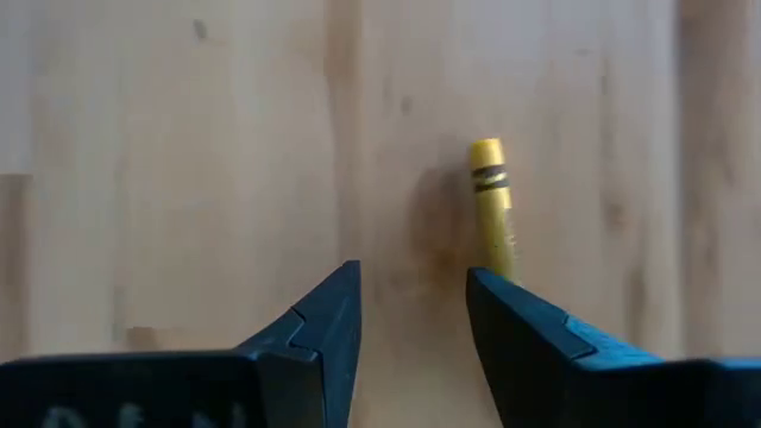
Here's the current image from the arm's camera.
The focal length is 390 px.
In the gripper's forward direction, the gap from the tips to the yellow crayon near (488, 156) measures 0.5 in.
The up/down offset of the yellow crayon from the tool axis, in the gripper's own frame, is 1.3 in up.
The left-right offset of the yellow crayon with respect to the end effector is 0.7 in right.
